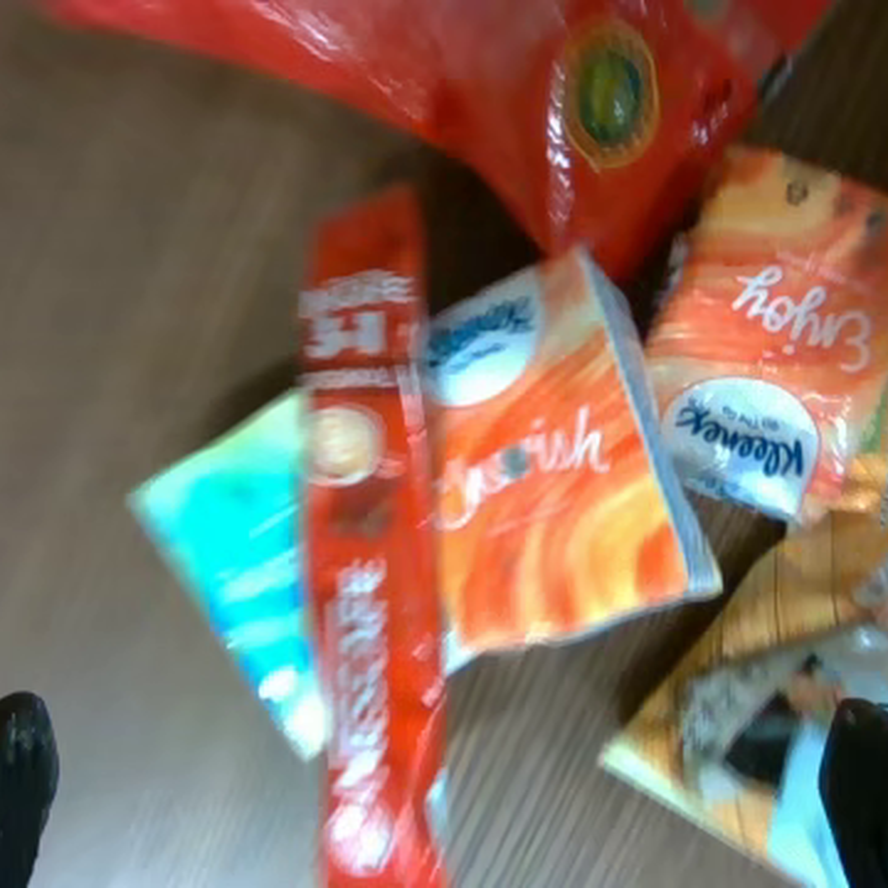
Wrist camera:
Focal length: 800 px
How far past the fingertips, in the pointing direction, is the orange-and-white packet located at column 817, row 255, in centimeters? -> The orange-and-white packet located at column 817, row 255: 9.0cm.
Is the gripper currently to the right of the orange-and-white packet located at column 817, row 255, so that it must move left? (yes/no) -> No.
